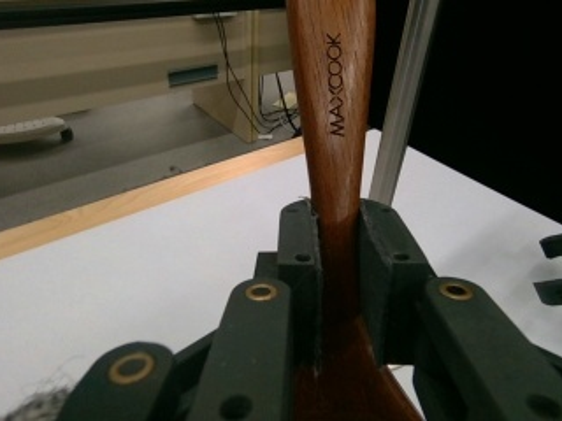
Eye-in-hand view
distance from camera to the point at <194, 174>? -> ~55.8 centimetres
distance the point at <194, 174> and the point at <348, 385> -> ~49.6 centimetres
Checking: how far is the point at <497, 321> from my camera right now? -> ~6.0 centimetres
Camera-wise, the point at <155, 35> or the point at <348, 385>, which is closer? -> The point at <348, 385>
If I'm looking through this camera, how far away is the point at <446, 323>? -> ~6.1 centimetres
